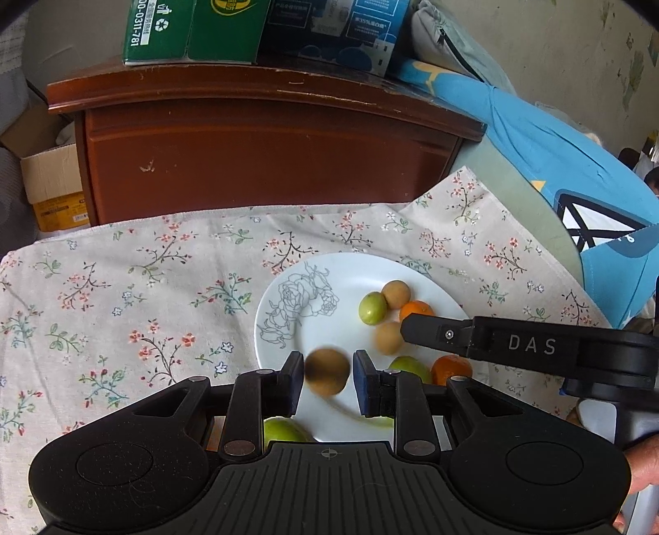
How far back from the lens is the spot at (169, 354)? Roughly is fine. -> Roughly 20 cm
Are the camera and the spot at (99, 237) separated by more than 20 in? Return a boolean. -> False
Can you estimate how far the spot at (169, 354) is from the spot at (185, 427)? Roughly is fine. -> Roughly 16 cm
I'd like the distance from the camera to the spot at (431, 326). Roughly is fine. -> Roughly 17 cm
